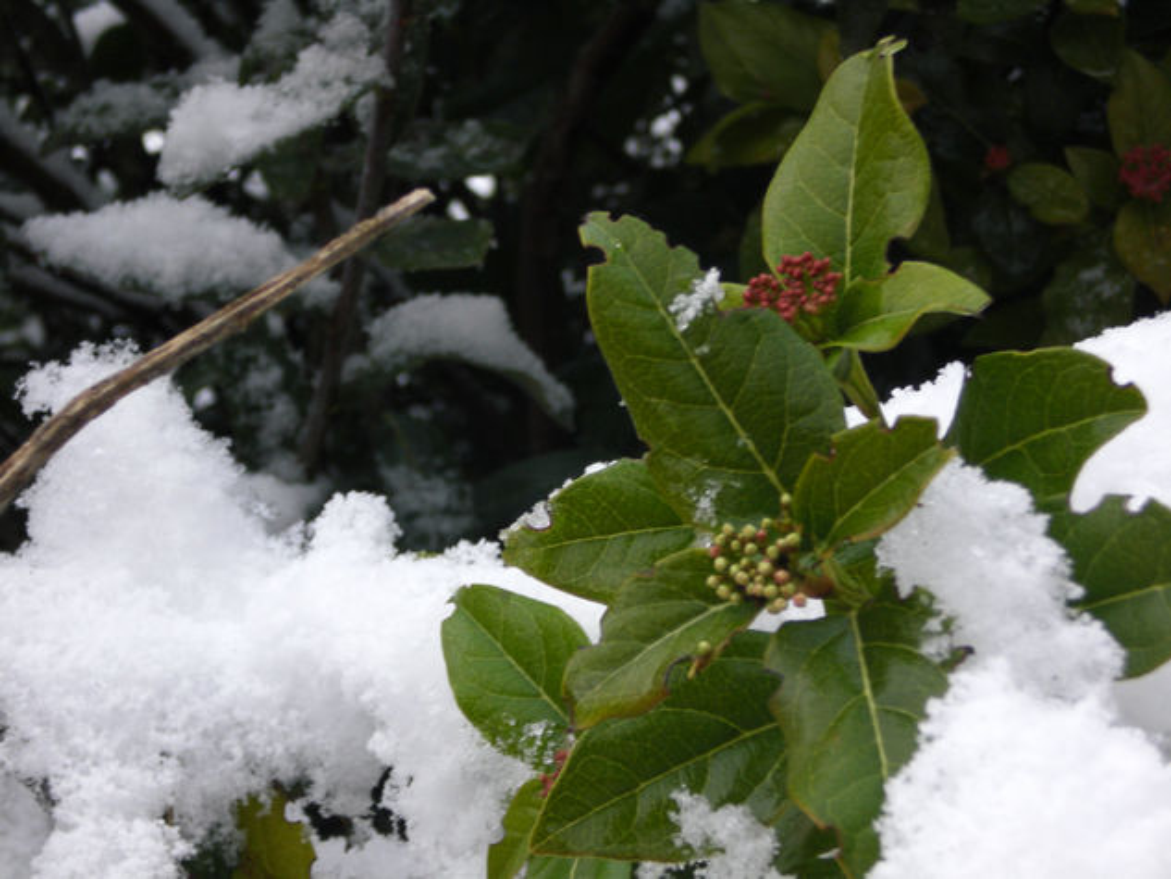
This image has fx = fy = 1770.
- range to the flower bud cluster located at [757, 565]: 371 mm.
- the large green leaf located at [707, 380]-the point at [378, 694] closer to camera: The large green leaf located at [707, 380].
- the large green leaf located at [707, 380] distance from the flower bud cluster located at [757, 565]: 42 mm.
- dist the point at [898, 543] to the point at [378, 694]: 141 mm.
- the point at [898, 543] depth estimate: 383 mm.
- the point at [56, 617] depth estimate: 461 mm.
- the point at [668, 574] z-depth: 375 mm.
